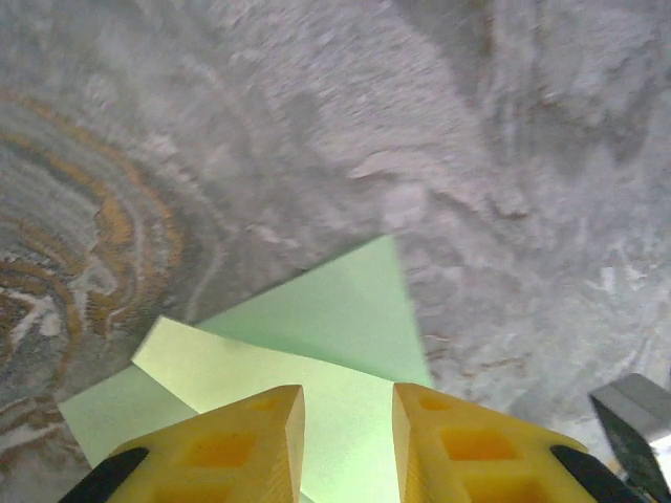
estimated depth of the surface at (301, 149):
0.115 m
extra depth of the surface at (351, 202) over the surface at (207, 27):
0.034 m
depth of the surface at (526, 237):
0.209 m
closer to viewer the surface at (361, 311) vs the surface at (230, 146):
The surface at (230, 146)
dist the surface at (526, 237) to the surface at (301, 149):
0.143 m
the surface at (476, 280) camera distance:
0.181 m
